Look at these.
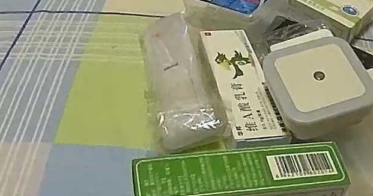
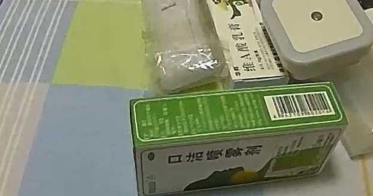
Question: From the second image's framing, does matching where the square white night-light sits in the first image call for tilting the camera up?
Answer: Yes

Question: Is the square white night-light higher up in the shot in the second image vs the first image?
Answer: Yes

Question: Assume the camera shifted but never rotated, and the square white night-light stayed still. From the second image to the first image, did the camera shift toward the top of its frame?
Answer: Yes

